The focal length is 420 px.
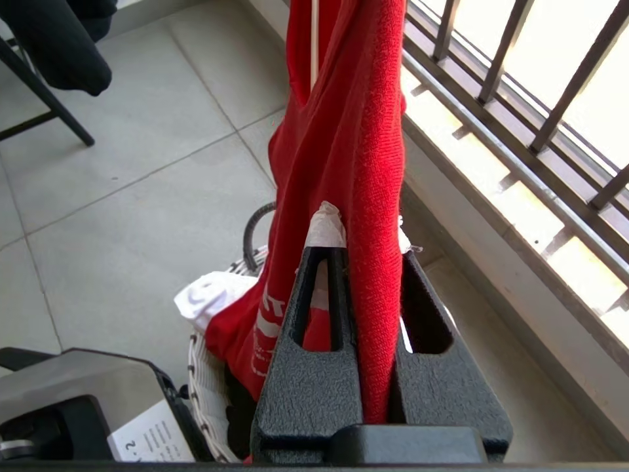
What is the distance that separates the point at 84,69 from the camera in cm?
54.6

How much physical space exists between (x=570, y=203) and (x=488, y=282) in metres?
0.25

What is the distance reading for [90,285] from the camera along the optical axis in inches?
39.48

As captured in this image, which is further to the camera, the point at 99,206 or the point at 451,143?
the point at 99,206

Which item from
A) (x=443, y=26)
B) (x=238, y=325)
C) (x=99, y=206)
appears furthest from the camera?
(x=99, y=206)

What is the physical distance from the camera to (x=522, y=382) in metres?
0.83

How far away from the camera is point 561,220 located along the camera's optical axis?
66.6 centimetres

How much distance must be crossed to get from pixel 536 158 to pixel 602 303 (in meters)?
0.24

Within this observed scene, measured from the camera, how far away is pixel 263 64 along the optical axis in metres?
1.30

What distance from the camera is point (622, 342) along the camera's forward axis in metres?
0.59

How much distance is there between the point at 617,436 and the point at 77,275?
45.49 inches

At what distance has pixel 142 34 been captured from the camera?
4.613ft

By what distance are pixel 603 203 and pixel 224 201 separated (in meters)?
0.80

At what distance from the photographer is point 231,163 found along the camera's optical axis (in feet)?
3.73

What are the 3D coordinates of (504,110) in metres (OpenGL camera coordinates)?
(0.330, 0.219, -0.735)

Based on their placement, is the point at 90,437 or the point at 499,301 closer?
the point at 90,437

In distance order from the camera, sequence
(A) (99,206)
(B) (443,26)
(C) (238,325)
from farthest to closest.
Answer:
(A) (99,206) → (B) (443,26) → (C) (238,325)

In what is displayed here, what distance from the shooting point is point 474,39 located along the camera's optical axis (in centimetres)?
77.0

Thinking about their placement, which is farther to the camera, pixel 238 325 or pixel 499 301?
pixel 499 301

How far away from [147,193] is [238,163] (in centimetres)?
24.9

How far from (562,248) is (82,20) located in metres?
0.78

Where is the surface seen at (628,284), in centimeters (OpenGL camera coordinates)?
(45.7, -7.1, -60.9)

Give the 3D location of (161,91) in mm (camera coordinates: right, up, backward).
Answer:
(-462, 437, -1284)
